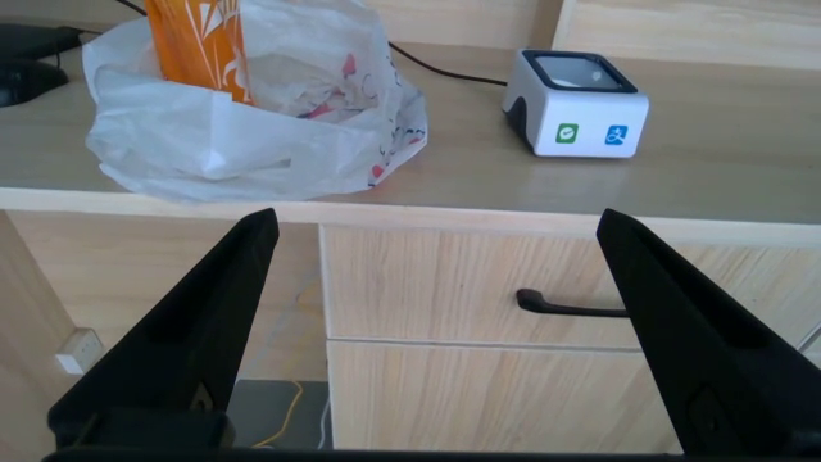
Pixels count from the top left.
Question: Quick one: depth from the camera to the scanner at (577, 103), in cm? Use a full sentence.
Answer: The distance between the lens and the scanner at (577, 103) is 34.6 cm.

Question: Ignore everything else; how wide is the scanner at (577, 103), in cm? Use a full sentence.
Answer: Side to side, the width of the scanner at (577, 103) is about 13.2 cm.

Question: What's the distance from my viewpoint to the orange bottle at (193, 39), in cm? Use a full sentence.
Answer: From the viewpoint of this photo, the orange bottle at (193, 39) is 27.9 cm away.

